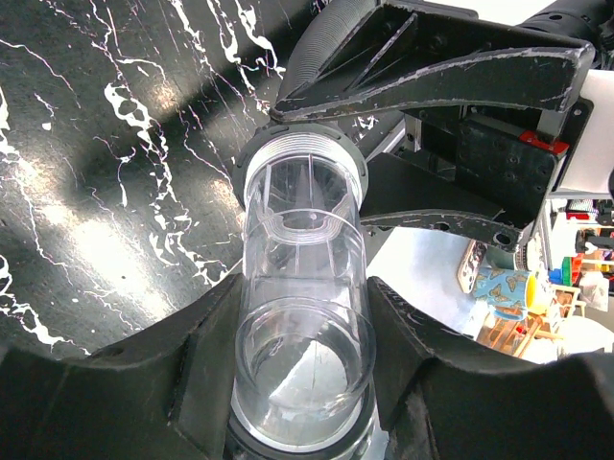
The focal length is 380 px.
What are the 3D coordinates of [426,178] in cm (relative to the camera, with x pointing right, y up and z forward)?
(7.0, 3.2, 22.0)

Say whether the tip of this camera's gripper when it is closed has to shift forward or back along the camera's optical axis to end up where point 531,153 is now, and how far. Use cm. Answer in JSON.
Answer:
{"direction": "forward", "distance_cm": 2.0}

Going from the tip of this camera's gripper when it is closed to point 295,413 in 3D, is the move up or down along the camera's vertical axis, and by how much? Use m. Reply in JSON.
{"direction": "down", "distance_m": 0.033}

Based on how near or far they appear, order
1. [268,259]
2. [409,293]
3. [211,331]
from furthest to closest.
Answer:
[409,293], [268,259], [211,331]

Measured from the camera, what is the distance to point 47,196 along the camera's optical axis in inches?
10.79

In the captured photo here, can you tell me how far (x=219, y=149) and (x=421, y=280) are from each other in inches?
18.63

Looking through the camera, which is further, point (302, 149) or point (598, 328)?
point (598, 328)

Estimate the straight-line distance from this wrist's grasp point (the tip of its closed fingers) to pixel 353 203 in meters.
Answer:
0.04

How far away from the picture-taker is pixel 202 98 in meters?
0.36

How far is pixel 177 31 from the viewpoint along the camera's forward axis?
1.107 ft

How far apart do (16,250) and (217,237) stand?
0.17 m

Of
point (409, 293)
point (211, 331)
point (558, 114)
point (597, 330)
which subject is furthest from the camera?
point (597, 330)

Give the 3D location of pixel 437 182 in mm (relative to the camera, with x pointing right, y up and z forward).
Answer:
(75, 30, 217)

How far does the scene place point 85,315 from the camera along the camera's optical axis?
0.30 metres

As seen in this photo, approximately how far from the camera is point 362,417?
0.12 meters

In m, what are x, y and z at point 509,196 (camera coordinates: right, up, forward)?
(0.105, 0.019, 0.193)

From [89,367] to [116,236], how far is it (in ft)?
0.99

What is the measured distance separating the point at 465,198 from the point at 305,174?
0.10 m

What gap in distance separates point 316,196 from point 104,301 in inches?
9.66

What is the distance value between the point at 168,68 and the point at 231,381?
0.31m

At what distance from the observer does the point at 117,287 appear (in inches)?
12.36

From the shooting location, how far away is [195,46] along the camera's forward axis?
35.1cm

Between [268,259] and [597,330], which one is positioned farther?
[597,330]

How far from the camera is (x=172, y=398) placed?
64 millimetres

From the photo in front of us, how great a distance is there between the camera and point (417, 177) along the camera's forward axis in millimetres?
223

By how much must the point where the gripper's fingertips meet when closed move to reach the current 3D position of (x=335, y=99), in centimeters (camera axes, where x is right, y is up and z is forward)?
(1.4, 7.9, 1.7)

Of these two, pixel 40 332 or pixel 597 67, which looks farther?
pixel 40 332
